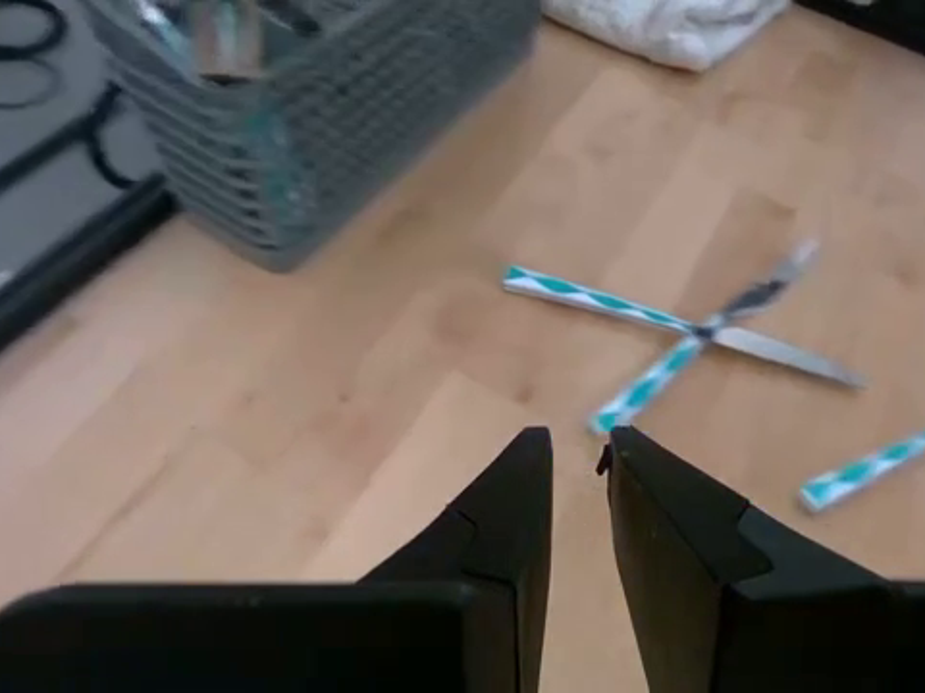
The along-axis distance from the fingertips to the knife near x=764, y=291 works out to 30.9 centimeters.
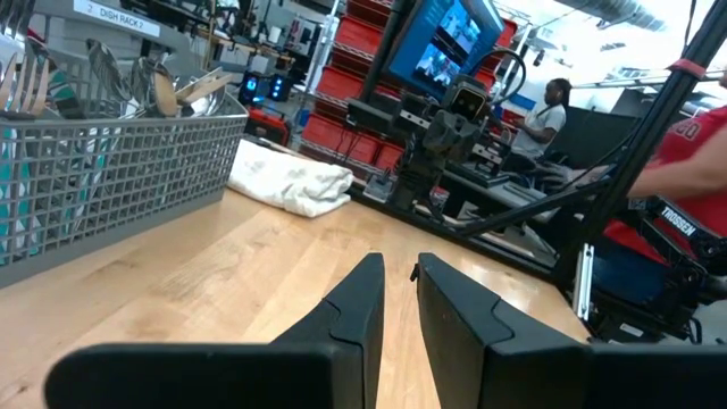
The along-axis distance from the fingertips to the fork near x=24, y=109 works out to 14.1 centimeters.
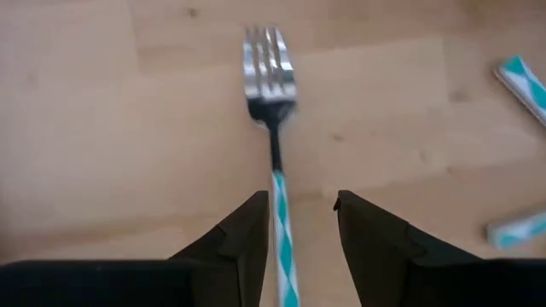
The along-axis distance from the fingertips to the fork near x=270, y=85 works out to 6.5 centimeters.
